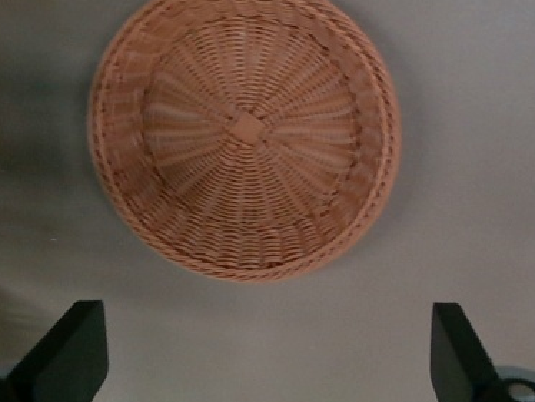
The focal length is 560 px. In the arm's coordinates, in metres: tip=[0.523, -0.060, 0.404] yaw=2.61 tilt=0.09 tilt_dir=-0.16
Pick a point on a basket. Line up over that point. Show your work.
Basket: at (245, 115)
Where the gripper would land: (331, 108)
Error right in the image ≈ -0.087 m
Error up in the image ≈ -0.008 m
Image right, in the arm's axes = (cos(yaw), sin(yaw)) = (cos(2.61), sin(2.61)) = (-0.862, 0.507)
Image up, in the arm's axes = (-sin(yaw), cos(yaw)) = (-0.507, -0.862)
Move = error right × image right + error up × image up = -0.087 × (-0.862, 0.507) + (-0.008) × (-0.507, -0.862) = (0.079, -0.037) m
New position = tip + move = (0.523, -0.060) + (0.079, -0.037) = (0.602, -0.097) m
Distance to move = √(0.079² + (-0.037)²) = 0.087 m
Lined up before the move (within 0.02 m)? 0.087 ≥ 0.02, so no
